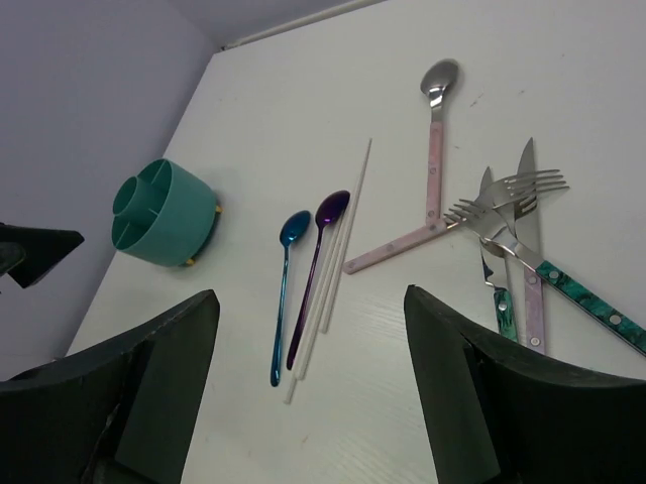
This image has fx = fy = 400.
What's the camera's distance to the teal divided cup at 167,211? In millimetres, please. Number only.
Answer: 518
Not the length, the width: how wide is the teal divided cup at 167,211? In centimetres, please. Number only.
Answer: 14.3
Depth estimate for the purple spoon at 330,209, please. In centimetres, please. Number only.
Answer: 44.7
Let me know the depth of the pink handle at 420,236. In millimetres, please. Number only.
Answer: 370
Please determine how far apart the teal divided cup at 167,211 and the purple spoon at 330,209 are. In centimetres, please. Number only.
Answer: 22.3
